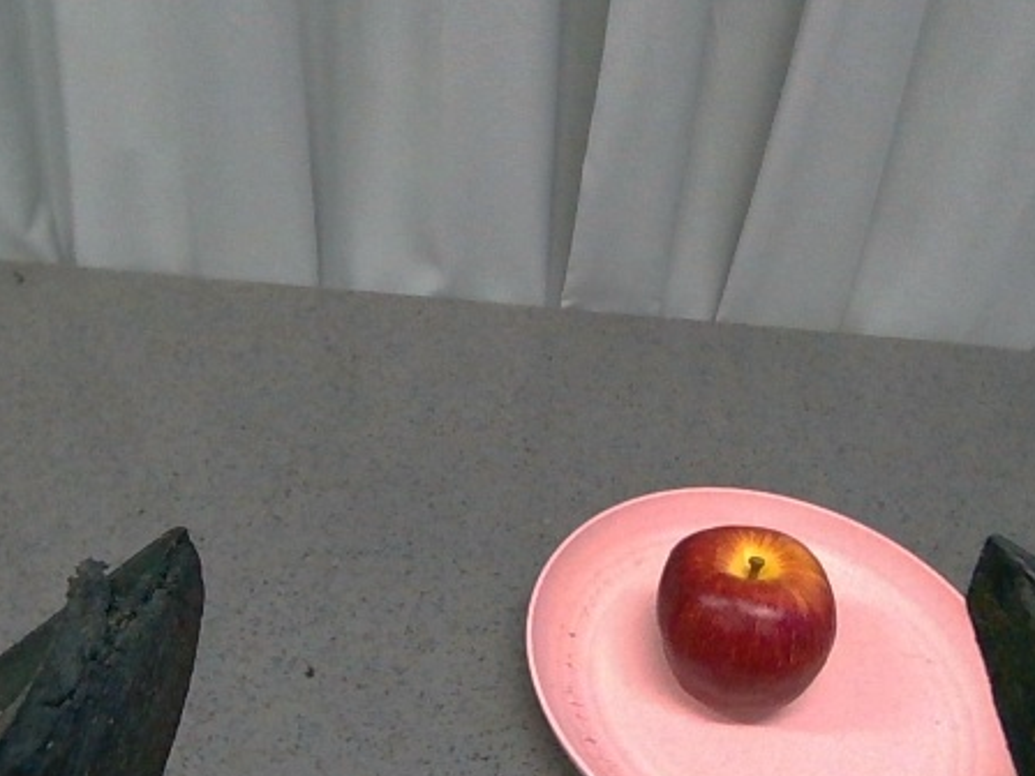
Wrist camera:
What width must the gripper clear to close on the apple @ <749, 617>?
Roughly 0.07 m.
